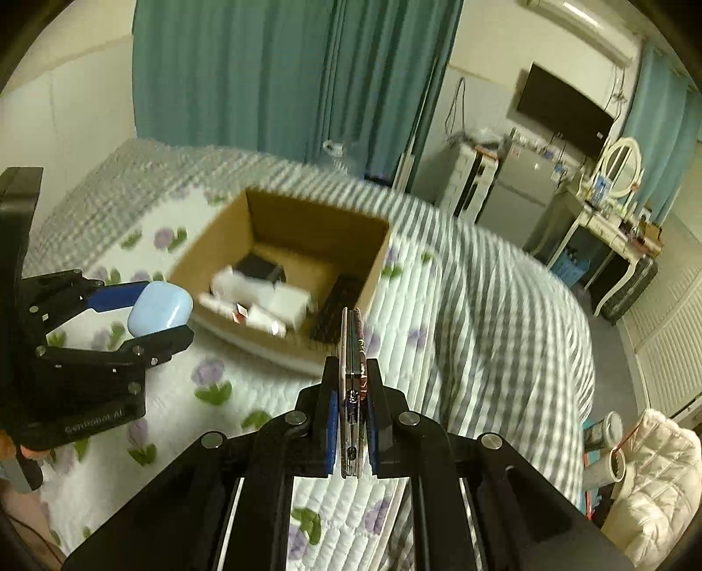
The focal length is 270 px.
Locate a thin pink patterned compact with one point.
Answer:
(351, 352)

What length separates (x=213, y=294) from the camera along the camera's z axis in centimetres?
34.4

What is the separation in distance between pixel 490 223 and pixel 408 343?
5.330ft

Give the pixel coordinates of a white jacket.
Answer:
(658, 483)

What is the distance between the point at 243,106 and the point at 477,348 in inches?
60.85

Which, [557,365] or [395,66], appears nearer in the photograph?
[557,365]

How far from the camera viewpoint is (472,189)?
1.488m

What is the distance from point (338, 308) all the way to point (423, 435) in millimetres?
289

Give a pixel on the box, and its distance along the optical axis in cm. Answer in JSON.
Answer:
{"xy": [211, 246], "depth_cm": 32.2}

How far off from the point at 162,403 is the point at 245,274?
0.203 metres

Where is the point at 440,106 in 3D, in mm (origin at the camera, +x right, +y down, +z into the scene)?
(652, -1359, 1539)

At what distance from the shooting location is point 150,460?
20.2 cm

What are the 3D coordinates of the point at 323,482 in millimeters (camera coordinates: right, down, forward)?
(-29, 197, 235)

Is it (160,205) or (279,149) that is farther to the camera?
(279,149)

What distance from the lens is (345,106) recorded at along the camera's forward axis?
1.804 metres

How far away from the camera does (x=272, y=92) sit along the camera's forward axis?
4.133 feet

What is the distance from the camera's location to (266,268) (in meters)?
0.350

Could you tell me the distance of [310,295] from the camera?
35.3 centimetres

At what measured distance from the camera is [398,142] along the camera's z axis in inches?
74.30

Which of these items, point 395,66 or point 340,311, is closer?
point 340,311
